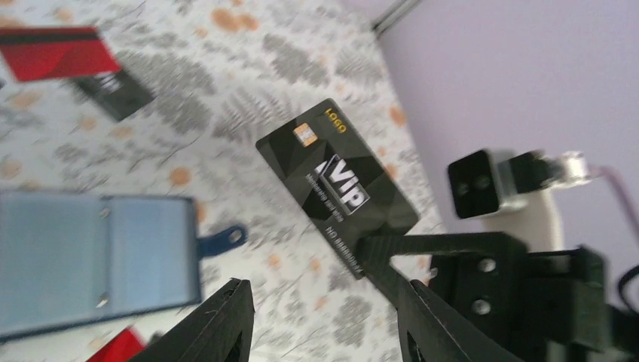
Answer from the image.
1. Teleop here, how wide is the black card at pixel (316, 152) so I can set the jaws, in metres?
about 0.048 metres
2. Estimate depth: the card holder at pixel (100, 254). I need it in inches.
about 10.4 inches
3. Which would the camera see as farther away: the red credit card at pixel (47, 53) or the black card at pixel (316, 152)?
the red credit card
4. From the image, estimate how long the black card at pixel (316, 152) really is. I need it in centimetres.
about 7.5 centimetres
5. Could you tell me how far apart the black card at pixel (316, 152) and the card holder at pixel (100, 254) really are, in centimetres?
about 21.6 centimetres
